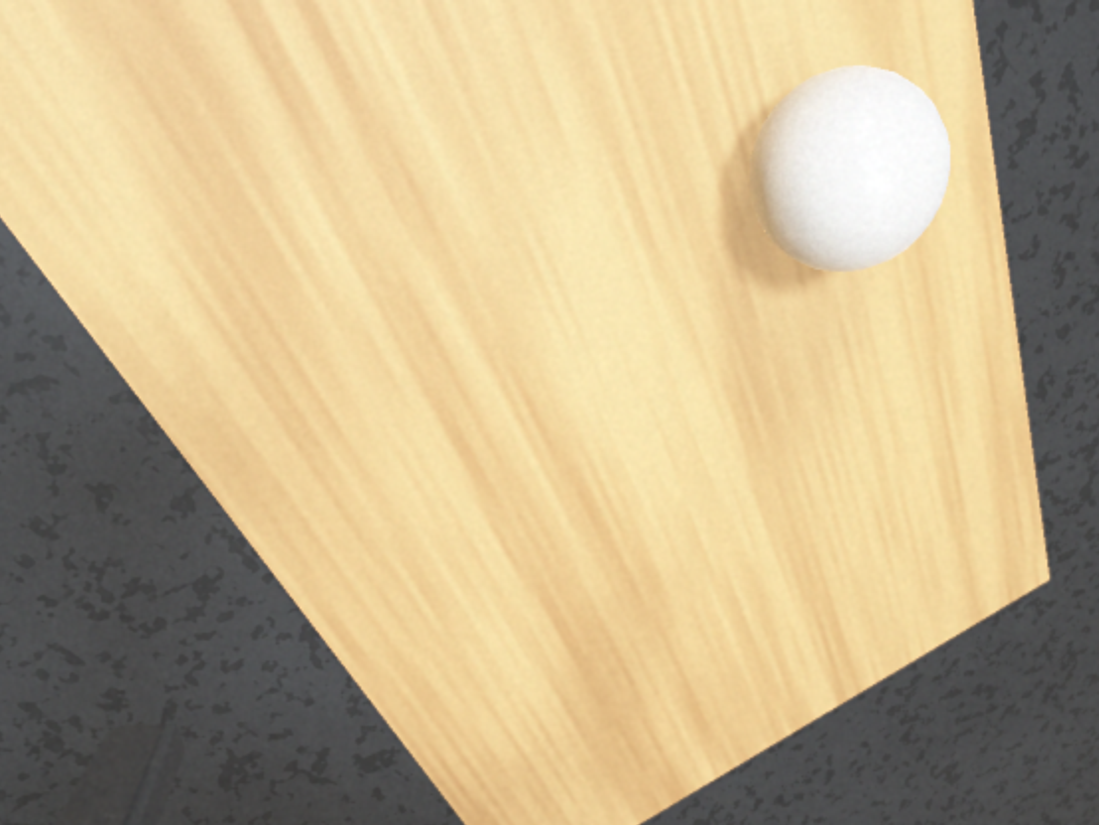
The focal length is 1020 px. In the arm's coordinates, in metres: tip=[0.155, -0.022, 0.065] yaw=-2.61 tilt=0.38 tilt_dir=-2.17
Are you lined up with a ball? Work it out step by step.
Ball: pixel (850, 169)
Spot straight below the gripper: (403, 344)
Gap right in the image ≈ 0.086 m
Gap up in the image ≈ 0.040 m
Image right, in the arm's axes = (cos(yaw), sin(yaw)) = (cos(-2.61), sin(-2.61)) = (-0.862, -0.507)
Image up, in the arm's axes = (-sin(yaw), cos(yaw)) = (0.507, -0.862)
Move = gap right · image right + gap up · image up = 0.086 · (-0.862, -0.507) + 0.040 · (0.507, -0.862) = (-0.054, -0.078) m
New position = tip + move = (0.155, -0.022) + (-0.054, -0.078) = (0.101, -0.100) m
Distance to move = √((-0.054)² + (-0.078)²) = 0.095 m
Lined up (within 0.02 m)? 0.095 ≥ 0.02, so no
